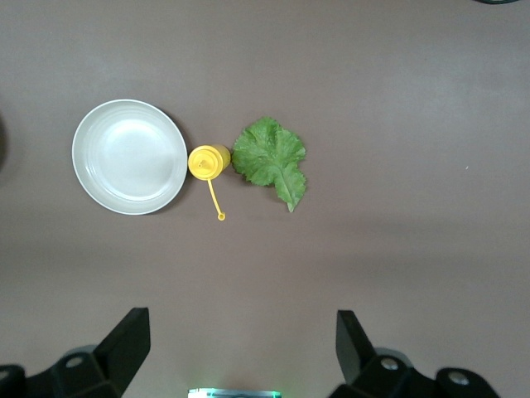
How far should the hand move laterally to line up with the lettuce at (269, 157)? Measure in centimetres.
1.9 cm right
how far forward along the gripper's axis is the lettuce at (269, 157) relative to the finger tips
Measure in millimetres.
416 mm
